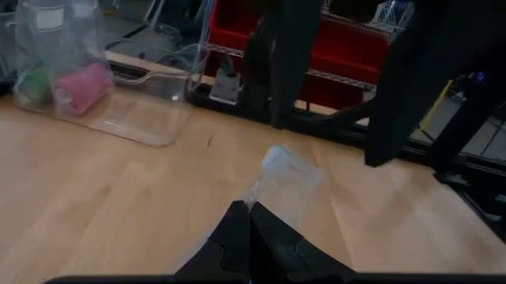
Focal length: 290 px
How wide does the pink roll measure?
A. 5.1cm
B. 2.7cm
A.

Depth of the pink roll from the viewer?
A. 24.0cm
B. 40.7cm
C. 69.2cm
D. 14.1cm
B.

